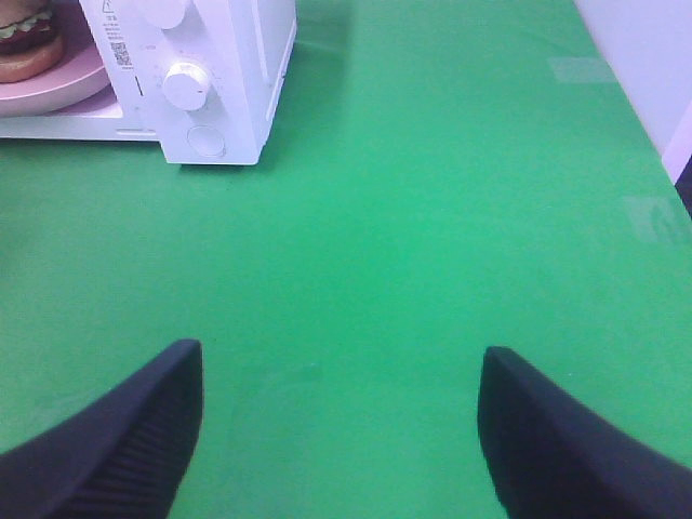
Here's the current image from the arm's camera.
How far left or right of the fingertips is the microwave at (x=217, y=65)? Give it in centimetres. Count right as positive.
-9.8
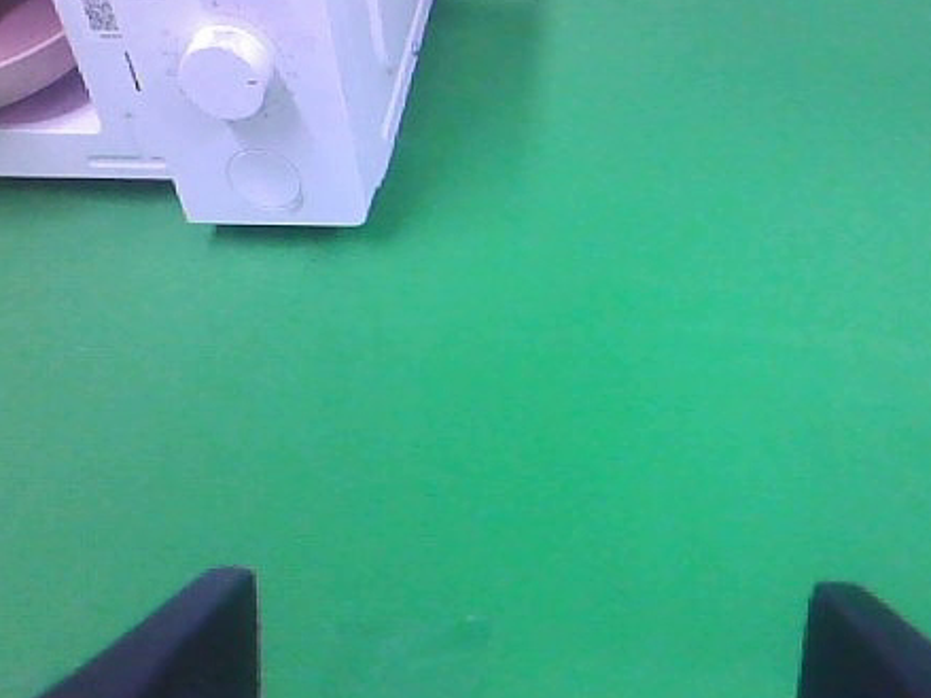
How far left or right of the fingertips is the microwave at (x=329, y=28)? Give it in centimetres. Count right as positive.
-8.1
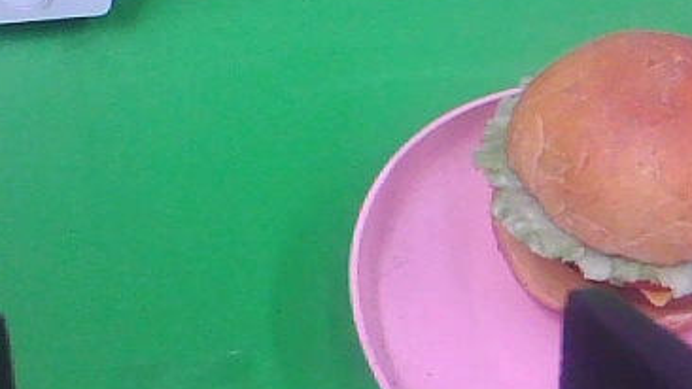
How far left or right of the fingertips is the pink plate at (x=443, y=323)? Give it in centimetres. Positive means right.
7.6
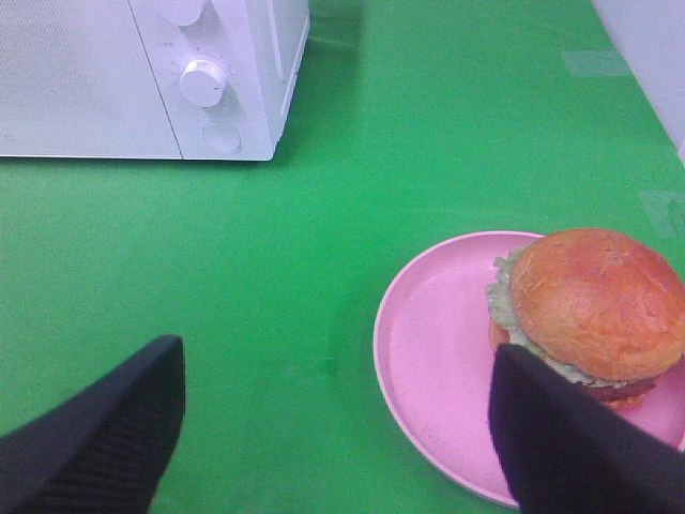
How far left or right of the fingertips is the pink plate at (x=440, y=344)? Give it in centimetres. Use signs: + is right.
7.5
